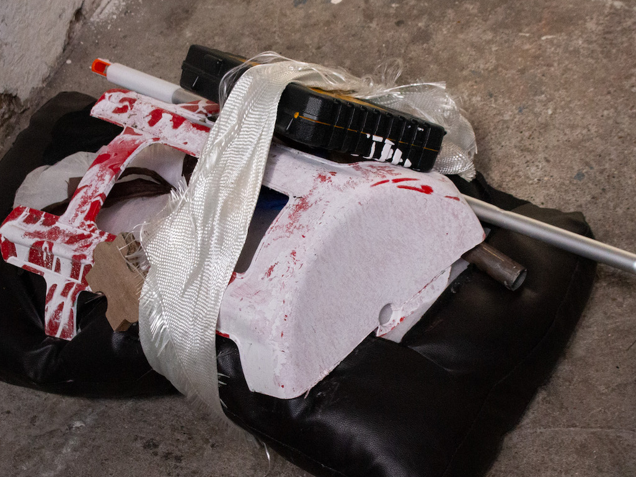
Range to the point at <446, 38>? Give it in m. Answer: Roughly 1.201 m from the viewpoint.
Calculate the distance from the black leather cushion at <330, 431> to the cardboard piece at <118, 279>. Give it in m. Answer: I get 0.216 m.
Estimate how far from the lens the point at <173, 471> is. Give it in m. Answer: About 0.951 m.
